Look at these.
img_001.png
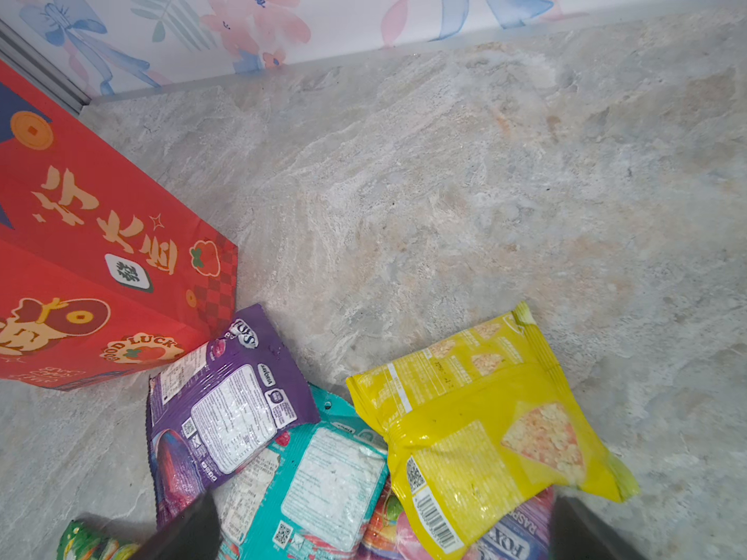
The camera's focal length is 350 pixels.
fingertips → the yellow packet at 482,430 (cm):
11.5
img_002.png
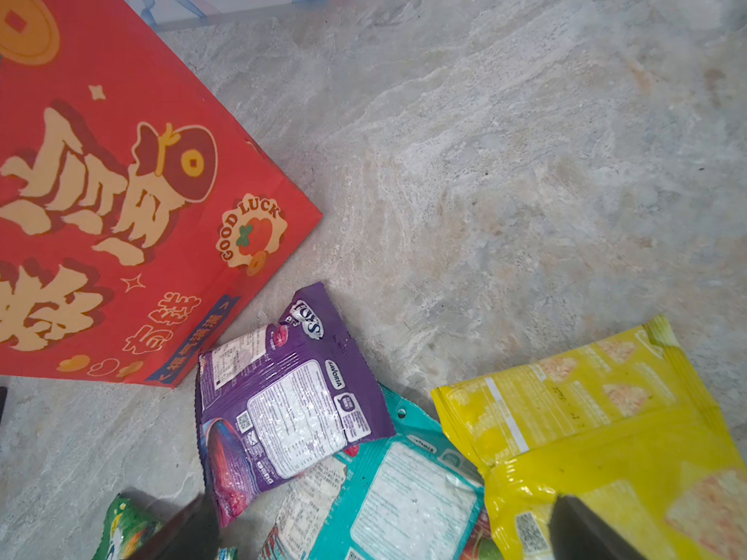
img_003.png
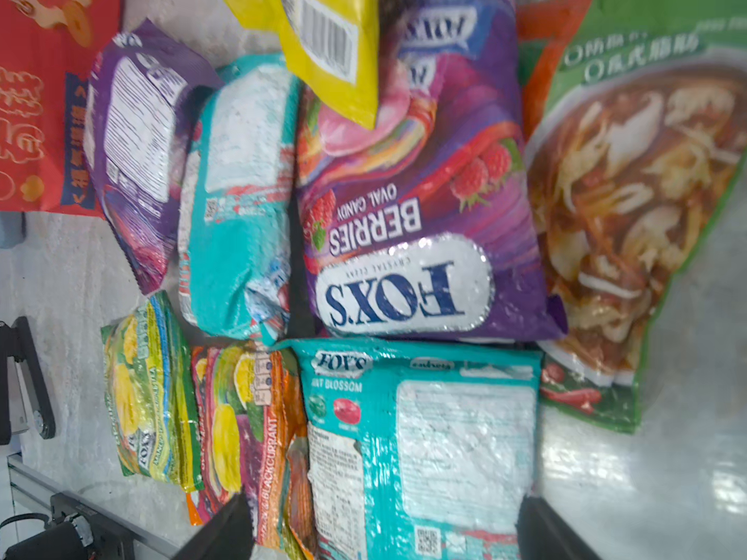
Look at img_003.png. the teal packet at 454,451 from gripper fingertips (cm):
5.8
